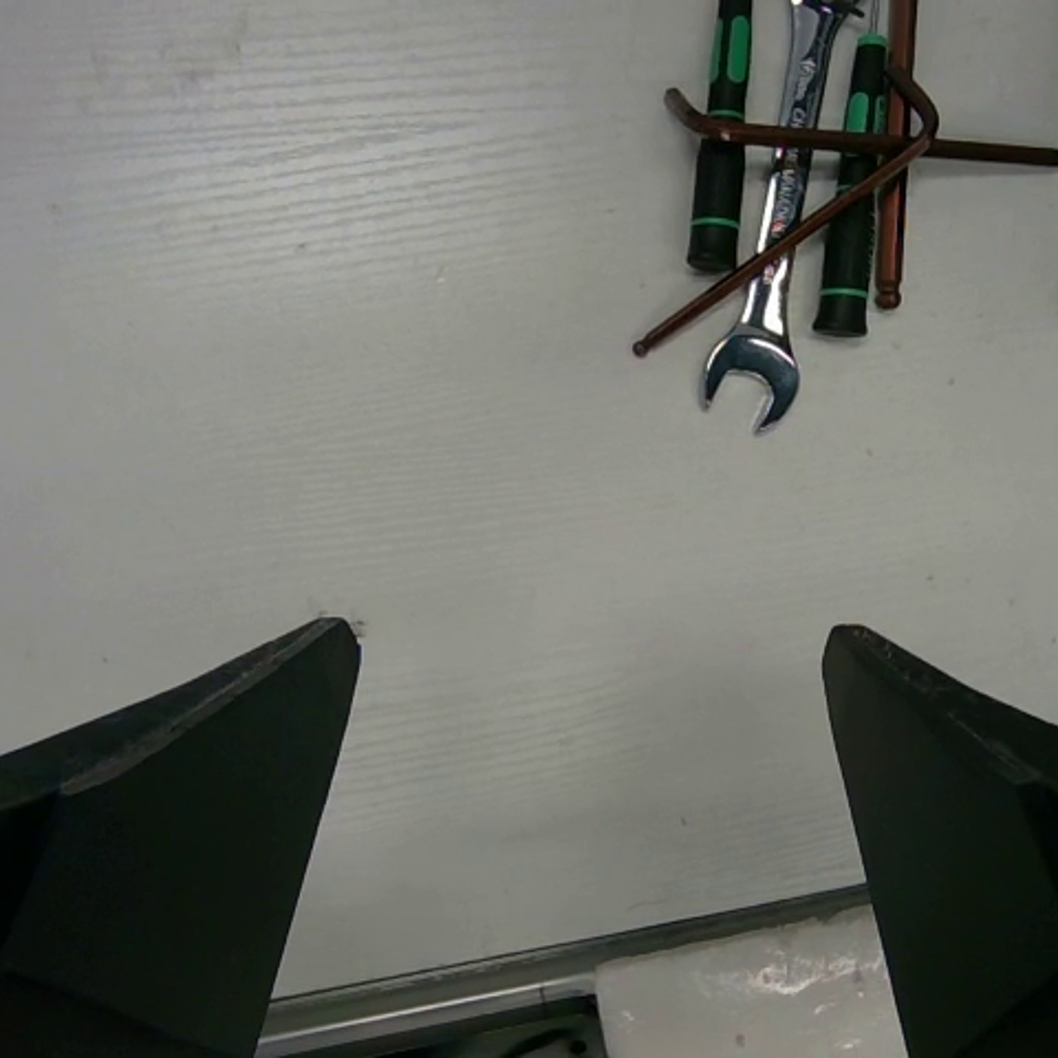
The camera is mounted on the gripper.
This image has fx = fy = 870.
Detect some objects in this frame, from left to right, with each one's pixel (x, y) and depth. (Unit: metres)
green black screwdriver: [719, 175]; 0.277 m
silver wrench: [757, 347]; 0.297 m
green black screwdriver: [849, 247]; 0.286 m

